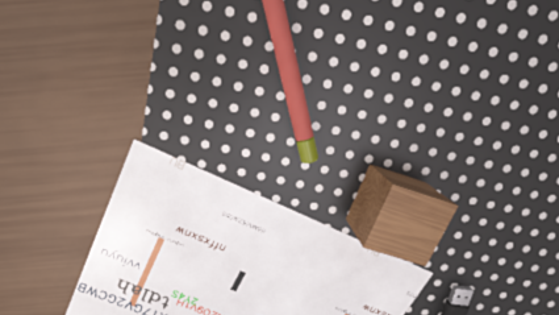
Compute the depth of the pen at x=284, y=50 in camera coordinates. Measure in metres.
0.201 metres
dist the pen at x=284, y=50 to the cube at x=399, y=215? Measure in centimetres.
10.4 centimetres
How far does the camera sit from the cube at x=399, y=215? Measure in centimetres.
20.1 centimetres
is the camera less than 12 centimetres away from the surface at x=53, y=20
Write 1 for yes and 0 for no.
0
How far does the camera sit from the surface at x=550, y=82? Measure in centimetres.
22.9 centimetres
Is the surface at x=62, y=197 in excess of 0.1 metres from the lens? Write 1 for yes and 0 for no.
1
